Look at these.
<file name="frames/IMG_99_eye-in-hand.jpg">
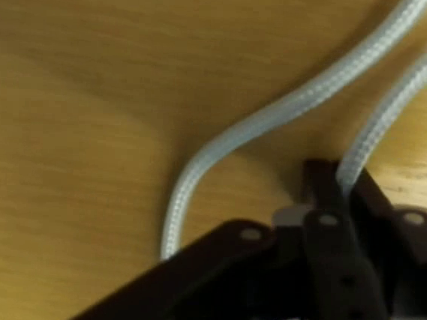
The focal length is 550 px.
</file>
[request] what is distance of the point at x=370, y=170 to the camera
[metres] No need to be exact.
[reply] ~0.17 m
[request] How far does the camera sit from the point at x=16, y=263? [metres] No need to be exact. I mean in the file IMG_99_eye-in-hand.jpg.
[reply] ~0.20 m
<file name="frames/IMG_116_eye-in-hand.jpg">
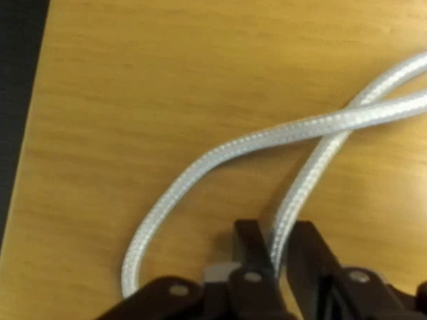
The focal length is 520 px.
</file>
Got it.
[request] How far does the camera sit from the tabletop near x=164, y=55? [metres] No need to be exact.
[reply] ~0.19 m
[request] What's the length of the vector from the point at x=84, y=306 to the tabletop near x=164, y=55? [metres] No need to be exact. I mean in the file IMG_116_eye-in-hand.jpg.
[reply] ~0.10 m
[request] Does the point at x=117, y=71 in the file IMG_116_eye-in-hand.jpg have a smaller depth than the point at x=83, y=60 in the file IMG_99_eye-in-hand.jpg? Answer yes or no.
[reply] No
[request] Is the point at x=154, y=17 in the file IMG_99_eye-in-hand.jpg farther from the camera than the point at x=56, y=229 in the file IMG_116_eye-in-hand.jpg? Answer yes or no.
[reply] No
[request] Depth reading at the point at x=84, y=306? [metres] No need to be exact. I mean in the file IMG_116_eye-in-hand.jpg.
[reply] ~0.20 m
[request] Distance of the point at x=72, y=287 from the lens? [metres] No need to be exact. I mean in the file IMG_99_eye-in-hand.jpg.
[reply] ~0.20 m
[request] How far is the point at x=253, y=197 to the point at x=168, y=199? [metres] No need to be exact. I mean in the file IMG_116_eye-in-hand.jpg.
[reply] ~0.03 m
